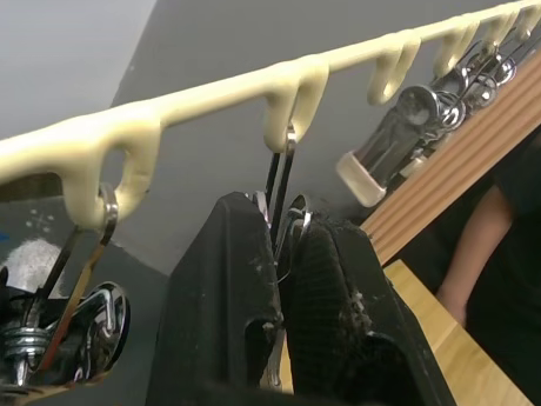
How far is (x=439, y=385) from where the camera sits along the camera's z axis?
0.065m

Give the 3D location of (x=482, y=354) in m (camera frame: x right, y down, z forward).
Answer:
(0.206, 0.148, 0.466)

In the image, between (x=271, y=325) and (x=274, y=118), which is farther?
(x=274, y=118)

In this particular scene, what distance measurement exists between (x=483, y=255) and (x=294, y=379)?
0.908 meters

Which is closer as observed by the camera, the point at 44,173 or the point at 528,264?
the point at 44,173

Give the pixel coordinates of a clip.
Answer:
(285, 177)

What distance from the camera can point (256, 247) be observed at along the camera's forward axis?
0.250 ft

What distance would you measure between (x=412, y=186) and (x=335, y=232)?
433 millimetres

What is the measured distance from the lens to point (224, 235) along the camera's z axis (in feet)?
0.255

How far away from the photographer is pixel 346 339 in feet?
0.222

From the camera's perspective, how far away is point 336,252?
79 millimetres

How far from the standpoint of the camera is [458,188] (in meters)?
0.464

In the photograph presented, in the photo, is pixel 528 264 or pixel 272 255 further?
pixel 528 264

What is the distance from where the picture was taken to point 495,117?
1.420 feet

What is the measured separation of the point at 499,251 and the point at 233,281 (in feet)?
3.071

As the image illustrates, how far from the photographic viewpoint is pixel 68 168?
7.0cm

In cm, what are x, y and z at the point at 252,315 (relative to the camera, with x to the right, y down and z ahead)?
(-0.3, 1.6, 6.4)

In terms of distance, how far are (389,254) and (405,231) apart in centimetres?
3.4
